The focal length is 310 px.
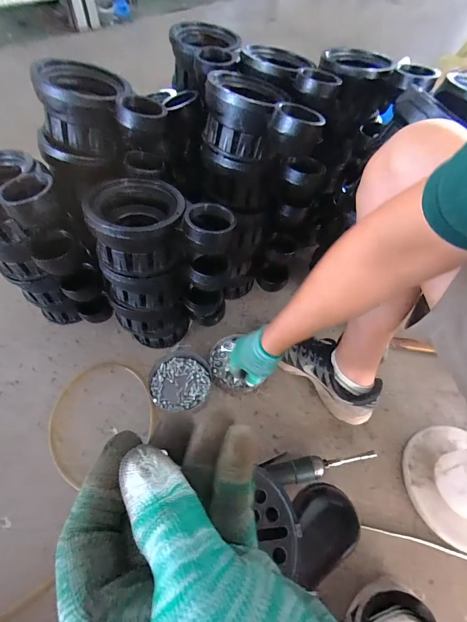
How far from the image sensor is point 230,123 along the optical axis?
1.583 feet

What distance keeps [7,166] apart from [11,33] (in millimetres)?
1718

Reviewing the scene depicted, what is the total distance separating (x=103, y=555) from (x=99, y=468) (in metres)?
0.033

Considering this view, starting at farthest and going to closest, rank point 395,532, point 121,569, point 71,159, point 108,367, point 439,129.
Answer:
point 108,367, point 395,532, point 71,159, point 439,129, point 121,569

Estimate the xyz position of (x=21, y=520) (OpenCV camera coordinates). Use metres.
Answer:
(-0.368, 0.364, 0.533)

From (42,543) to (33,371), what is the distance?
0.321 m

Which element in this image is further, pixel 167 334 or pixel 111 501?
pixel 167 334

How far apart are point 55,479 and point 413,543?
658 millimetres

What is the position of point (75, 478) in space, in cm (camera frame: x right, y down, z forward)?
(-28.7, 30.5, 55.9)

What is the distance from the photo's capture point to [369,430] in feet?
2.101

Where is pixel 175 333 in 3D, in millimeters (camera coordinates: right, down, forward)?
(-129, 50, 681)

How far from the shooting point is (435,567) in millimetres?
520

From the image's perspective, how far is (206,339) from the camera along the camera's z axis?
2.440 feet

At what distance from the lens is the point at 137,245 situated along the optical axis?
0.446 meters

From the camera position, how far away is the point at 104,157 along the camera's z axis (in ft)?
1.726

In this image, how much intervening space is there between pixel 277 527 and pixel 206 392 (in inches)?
14.95

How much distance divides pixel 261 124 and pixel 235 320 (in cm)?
42.5

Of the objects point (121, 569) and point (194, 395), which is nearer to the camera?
point (121, 569)

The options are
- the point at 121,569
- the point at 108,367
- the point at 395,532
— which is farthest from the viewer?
the point at 108,367

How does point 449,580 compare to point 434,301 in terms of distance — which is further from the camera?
point 449,580

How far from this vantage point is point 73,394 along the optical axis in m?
0.637

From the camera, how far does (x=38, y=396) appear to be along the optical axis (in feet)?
2.108

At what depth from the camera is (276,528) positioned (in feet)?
0.953
